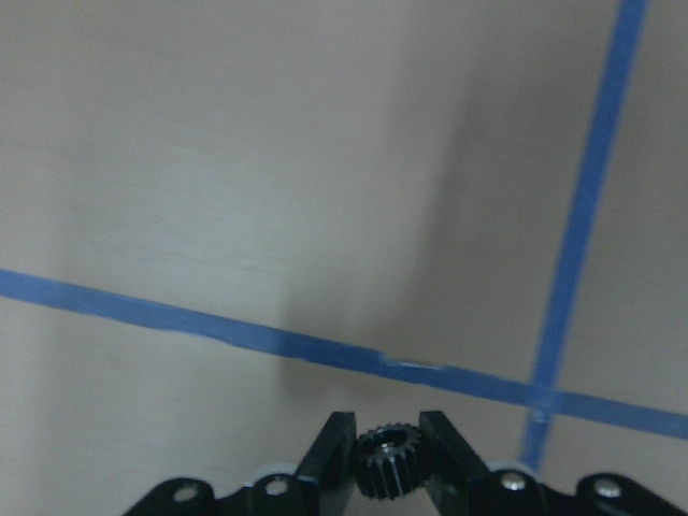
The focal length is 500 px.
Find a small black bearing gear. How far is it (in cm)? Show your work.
Location: (390, 464)
Edge pixels: (354, 471), (426, 452)
Apparent size = √((426 - 354)² + (471 - 452)²) = 74 px
Actual size ≈ 1.9 cm
Distance from the camera = focal length × actual size / apparent size = 500 × 1.9 / 74 = 12.8 cm
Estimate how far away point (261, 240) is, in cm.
18.4
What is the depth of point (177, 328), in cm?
18.8
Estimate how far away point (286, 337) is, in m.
0.190
